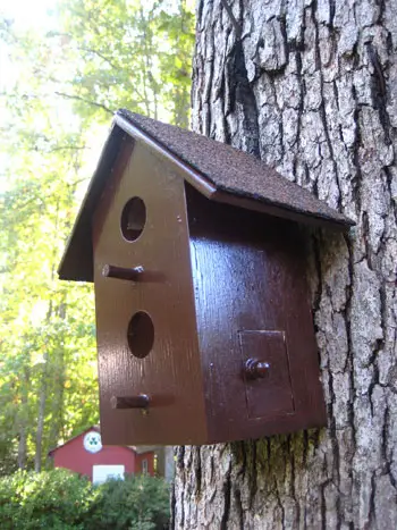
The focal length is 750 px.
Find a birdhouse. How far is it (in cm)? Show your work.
Pixel: (197, 289)
Opposite edges: (157, 122), (231, 439)
Span in pixels = √((231 − 157)² + (439 − 122)²) = 326 px
Actual span ≈ 29.0 cm
Depth = focal length × actual span / span in pixels = 750 × 29.0 / 326 = 66.7 cm
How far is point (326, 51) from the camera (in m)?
0.761
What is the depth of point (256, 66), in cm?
81.2
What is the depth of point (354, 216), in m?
0.695
